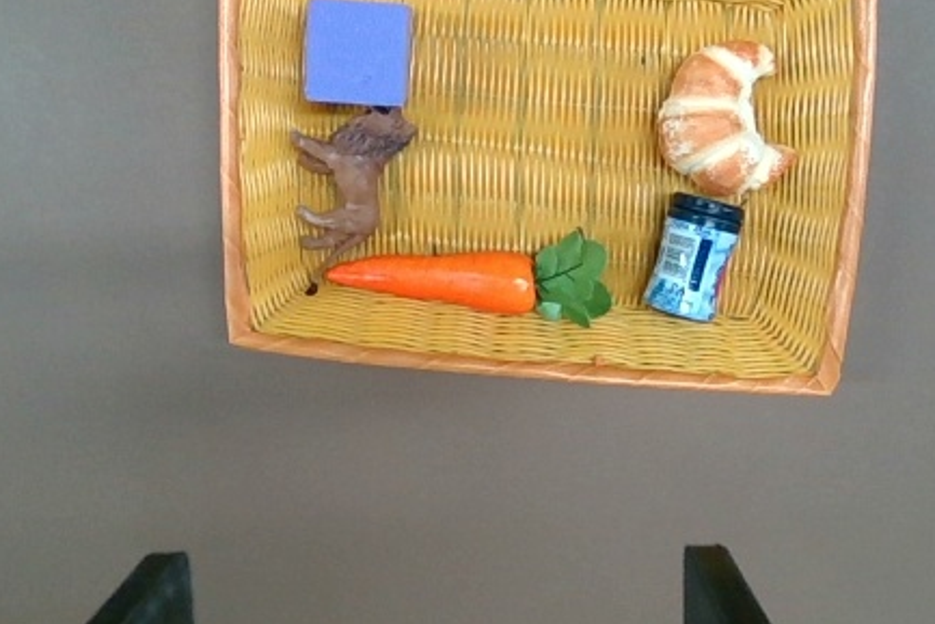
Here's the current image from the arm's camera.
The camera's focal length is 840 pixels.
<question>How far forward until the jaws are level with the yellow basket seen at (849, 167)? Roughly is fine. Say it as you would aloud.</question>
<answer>Thirty-six centimetres.</answer>
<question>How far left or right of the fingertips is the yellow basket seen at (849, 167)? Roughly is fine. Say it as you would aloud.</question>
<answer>Right by twenty-three centimetres.</answer>
